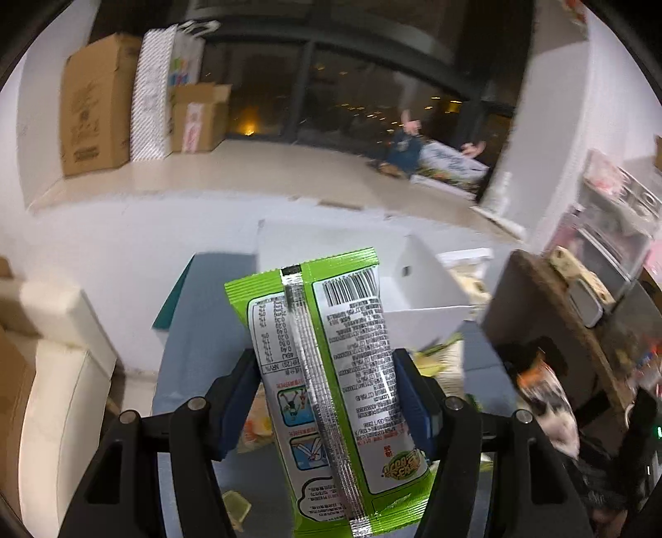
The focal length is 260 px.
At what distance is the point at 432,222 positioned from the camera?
515mm

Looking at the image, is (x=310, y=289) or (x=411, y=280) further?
(x=411, y=280)

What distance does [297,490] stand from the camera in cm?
8.6

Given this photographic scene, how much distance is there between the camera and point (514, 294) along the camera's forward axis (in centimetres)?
77.2

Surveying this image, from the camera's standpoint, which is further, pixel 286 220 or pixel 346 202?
pixel 346 202

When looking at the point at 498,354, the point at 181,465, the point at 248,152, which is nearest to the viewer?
the point at 181,465

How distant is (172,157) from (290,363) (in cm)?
70.5

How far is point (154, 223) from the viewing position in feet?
1.321

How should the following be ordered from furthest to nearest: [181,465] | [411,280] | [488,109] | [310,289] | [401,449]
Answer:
[488,109] → [411,280] → [310,289] → [401,449] → [181,465]

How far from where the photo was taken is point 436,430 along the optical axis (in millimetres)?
68

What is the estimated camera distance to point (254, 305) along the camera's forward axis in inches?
4.64

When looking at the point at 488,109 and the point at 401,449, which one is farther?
the point at 488,109

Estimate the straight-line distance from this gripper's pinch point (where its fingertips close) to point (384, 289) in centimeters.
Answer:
38.7

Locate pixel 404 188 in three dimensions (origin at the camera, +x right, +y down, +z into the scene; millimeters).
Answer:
(224, -279, 664)

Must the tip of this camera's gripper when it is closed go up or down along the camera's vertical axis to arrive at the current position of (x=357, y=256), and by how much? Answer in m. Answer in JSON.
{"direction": "up", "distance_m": 0.050}

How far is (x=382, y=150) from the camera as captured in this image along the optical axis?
905mm

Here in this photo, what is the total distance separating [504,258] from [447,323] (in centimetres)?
49.9

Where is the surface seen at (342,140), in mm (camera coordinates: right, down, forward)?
(62, -565, 868)

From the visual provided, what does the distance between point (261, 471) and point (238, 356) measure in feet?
0.511

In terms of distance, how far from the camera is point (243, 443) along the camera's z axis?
21.9 centimetres

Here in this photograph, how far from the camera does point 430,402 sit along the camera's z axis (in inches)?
3.08

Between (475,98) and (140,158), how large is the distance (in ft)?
4.130

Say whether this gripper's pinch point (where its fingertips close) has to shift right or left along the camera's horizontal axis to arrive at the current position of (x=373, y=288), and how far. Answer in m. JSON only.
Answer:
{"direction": "right", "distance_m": 0.022}

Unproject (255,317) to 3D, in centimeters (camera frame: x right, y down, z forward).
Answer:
(-3.3, 1.4, 11.5)

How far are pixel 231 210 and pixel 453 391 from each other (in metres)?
0.453

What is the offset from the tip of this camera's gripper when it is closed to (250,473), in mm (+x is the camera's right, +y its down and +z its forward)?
(-81, 164, 77)

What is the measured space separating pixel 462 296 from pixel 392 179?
50.3 centimetres
